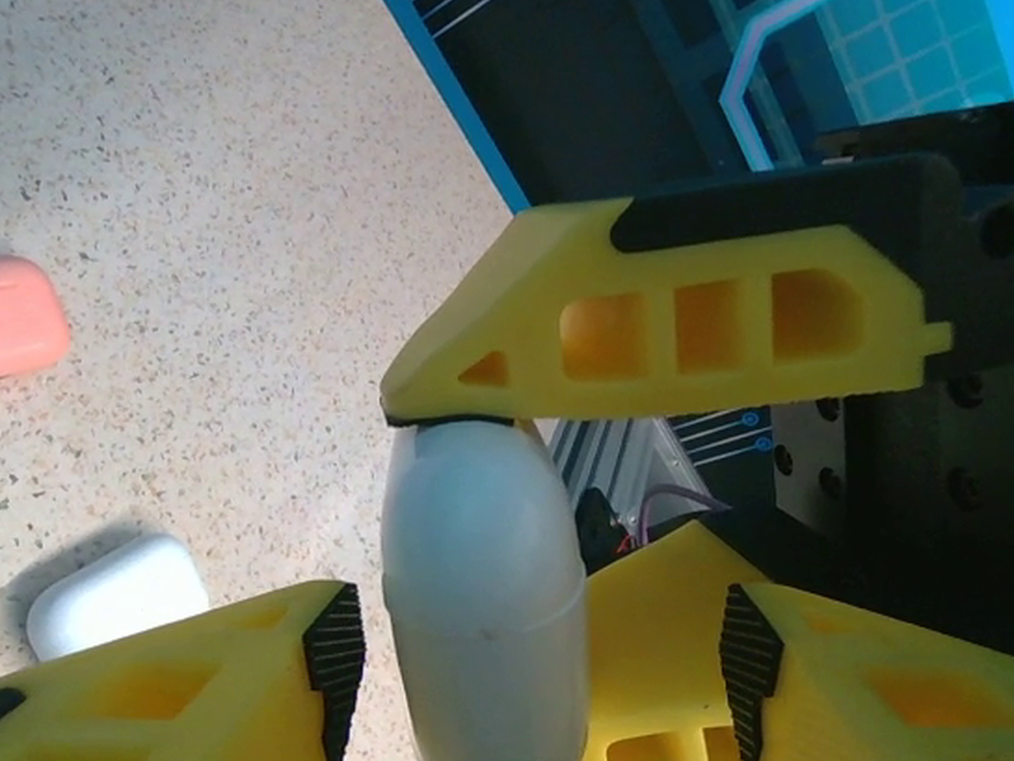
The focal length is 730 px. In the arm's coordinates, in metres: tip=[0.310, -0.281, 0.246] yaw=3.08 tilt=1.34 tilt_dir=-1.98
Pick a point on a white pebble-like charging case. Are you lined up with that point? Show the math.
White pebble-like charging case: pixel (120, 596)
Spot straight below the gripper: left of the picture
Offset right in the picture ≈ 0.043 m
Offset up in the picture ≈ 0.061 m
Picture right, in the arm's axes = (cos(yaw), sin(yaw)) = (cos(3.08), sin(3.08)) = (-0.998, 0.062)
Picture up, in the arm's axes = (-sin(yaw), cos(yaw)) = (-0.062, -0.998)
Move = offset right × picture right + offset up × picture up = 0.043 × (-0.998, 0.062) + 0.061 × (-0.062, -0.998) = (-0.047, -0.058) m
New position = tip + move = (0.310, -0.281) + (-0.047, -0.058) = (0.263, -0.339) m
Distance to move = √((-0.047)² + (-0.058)²) = 0.075 m
Lined up (within 0.02 m)? 0.075 ≥ 0.02, so no
